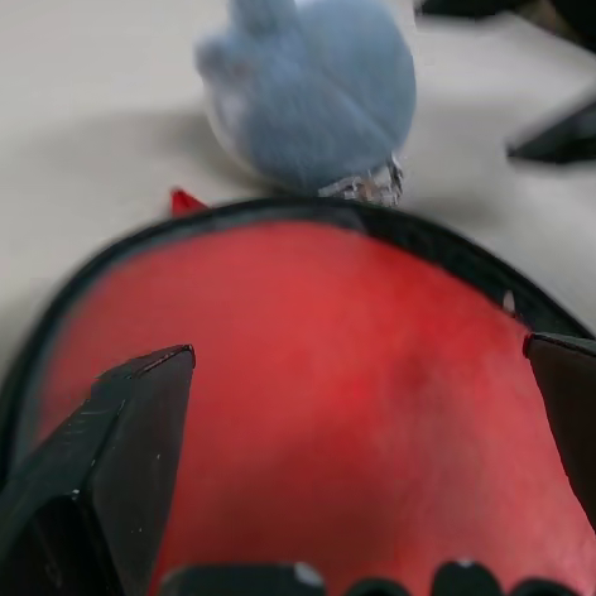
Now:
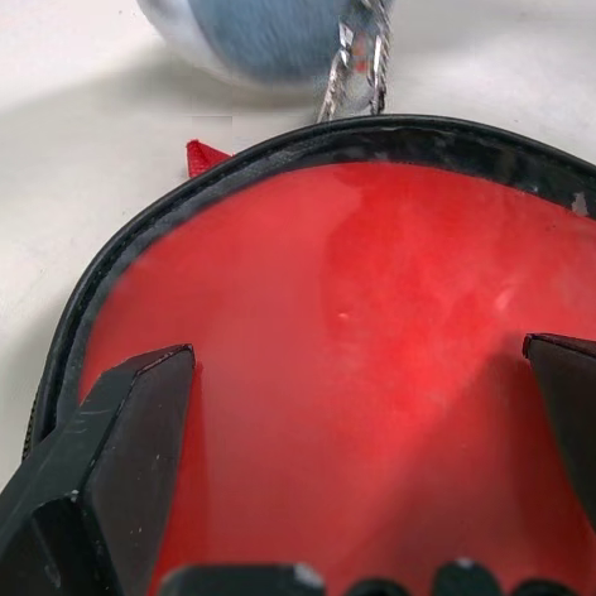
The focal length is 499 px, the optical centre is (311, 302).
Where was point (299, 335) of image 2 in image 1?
[267, 374]
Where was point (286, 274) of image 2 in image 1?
[261, 322]
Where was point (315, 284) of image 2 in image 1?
[284, 335]
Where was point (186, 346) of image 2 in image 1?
on the gripper
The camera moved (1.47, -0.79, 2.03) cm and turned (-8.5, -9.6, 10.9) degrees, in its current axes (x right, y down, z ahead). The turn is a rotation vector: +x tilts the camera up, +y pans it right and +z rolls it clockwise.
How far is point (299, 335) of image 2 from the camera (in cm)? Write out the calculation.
In image 1: (267, 374)
Lens distortion: small
Without the rotation = (267, 374) rotated by (8.5, 9.6, -10.9) degrees = (358, 299)
Parallax in x = 358 - 299 = 59 px
Pixels from centre = 358 - 311 = 47 px
Depth = (focal length * move right - pixels from centre * move ahead) / parallax = (499 * 1.47 - 47 * 2.03) / 59 = (733.53 - 95.41) / 59 = 638.12 / 59 = 10.8 cm
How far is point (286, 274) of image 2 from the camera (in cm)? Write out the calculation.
In image 1: (261, 322)
Lens distortion: small
Without the rotation = (261, 322) rotated by (8.5, 9.6, -10.9) degrees = (342, 249)
Parallax in x = 342 - 286 = 56 px
Pixels from centre = 342 - 311 = 31 px
Depth = (focal length * move right - pixels from centre * move ahead) / parallax = (499 * 1.47 - 31 * 2.03) / 56 = (733.53 - 62.93) / 56 = 670.6 / 56 = 12.0 cm
